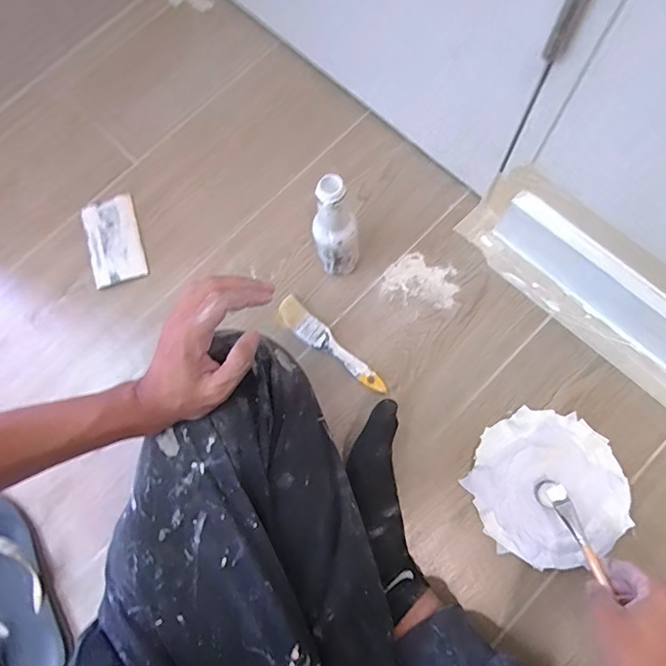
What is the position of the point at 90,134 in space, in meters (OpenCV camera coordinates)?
(-0.363, -0.297, 0.740)

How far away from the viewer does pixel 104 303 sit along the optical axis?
68.5 cm

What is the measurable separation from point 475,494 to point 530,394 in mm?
144

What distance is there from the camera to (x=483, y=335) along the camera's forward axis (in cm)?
65.7

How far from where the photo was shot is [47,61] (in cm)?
75.2

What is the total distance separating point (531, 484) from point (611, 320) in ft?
0.778

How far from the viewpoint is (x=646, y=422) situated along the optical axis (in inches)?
24.08

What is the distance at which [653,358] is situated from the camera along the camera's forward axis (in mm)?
629

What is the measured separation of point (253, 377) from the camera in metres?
0.472

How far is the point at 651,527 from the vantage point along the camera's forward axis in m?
0.582

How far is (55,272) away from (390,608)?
23.98 inches

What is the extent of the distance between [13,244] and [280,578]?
598 mm

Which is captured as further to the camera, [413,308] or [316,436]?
[413,308]

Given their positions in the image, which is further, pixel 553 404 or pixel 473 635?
pixel 553 404

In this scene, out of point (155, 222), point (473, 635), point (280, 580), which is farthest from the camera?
point (155, 222)

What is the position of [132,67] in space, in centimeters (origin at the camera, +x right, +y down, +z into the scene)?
(-31.6, -41.8, 78.0)

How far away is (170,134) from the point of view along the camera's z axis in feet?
2.437

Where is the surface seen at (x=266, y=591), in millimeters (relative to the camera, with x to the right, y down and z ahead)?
(-58, 223, 427)

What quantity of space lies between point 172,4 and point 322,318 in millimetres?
577

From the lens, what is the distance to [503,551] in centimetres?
58.6

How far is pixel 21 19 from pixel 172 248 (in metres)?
0.368

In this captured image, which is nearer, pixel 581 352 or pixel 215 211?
pixel 581 352

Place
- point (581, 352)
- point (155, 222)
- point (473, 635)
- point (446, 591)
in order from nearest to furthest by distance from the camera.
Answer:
point (473, 635)
point (446, 591)
point (581, 352)
point (155, 222)
